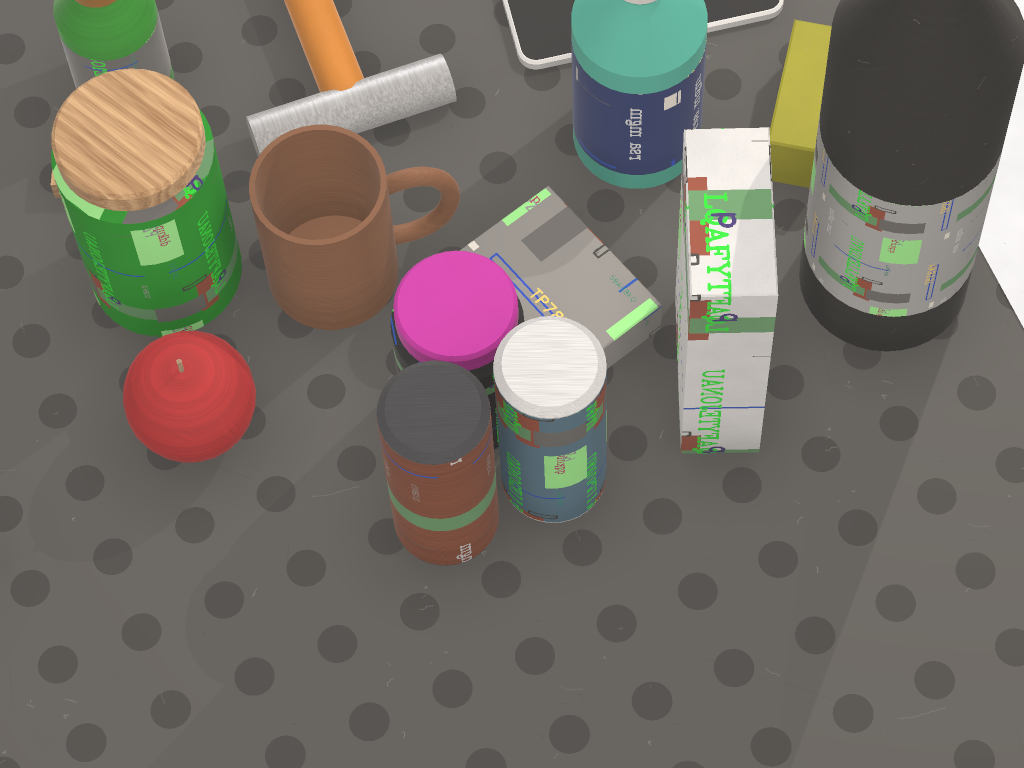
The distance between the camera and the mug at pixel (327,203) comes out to 152 cm.
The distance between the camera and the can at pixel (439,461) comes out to 133 cm.
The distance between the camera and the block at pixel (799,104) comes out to 151 cm.
